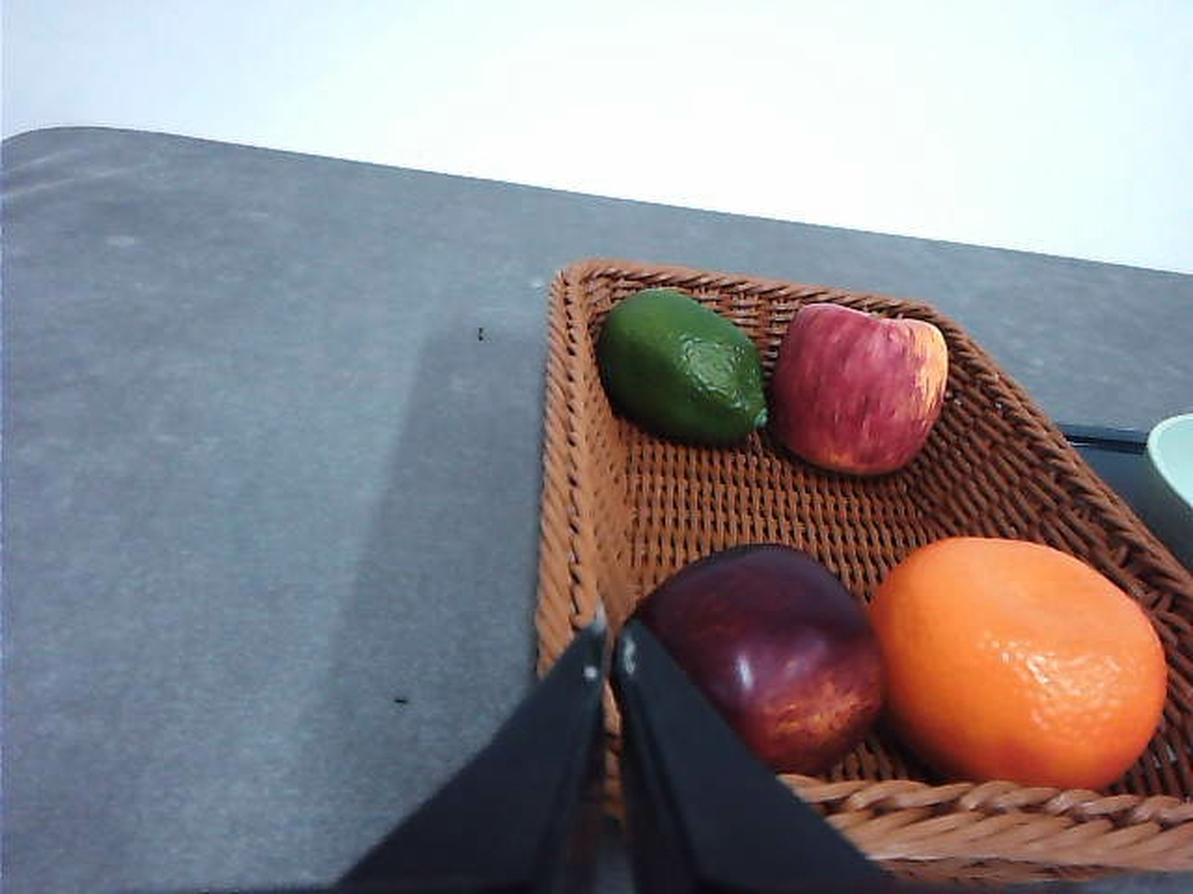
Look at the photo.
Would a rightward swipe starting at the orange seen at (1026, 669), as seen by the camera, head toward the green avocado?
no
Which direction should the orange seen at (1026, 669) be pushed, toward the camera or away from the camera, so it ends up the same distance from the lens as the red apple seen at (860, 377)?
away from the camera
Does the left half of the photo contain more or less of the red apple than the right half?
less
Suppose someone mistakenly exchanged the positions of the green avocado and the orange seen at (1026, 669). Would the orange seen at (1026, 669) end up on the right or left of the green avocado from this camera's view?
left
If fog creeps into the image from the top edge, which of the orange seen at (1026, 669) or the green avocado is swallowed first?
the green avocado
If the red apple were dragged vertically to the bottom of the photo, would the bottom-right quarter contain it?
yes
